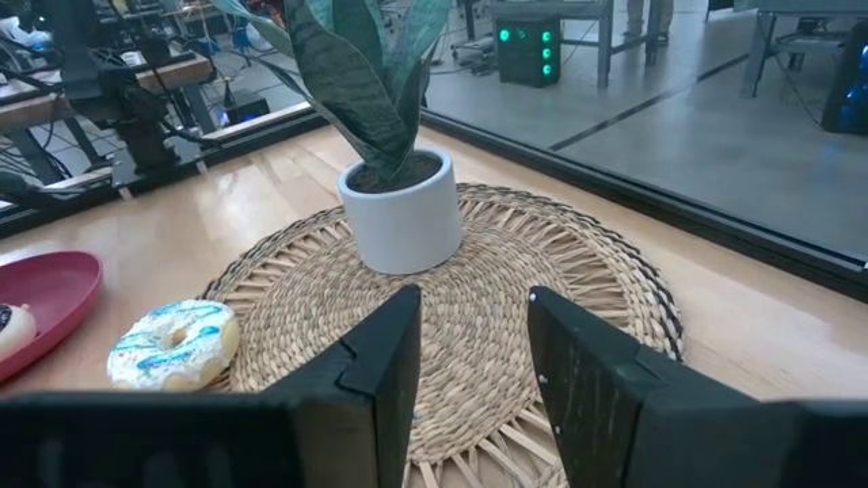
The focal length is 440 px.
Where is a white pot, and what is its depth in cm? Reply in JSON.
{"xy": [404, 221], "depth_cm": 33.9}
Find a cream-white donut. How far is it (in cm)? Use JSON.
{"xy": [172, 353], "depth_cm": 29.0}
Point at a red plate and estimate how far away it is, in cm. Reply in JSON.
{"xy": [49, 282], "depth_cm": 44.2}
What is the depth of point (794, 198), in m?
1.564
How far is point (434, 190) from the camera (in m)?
0.340
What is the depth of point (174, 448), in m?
0.034
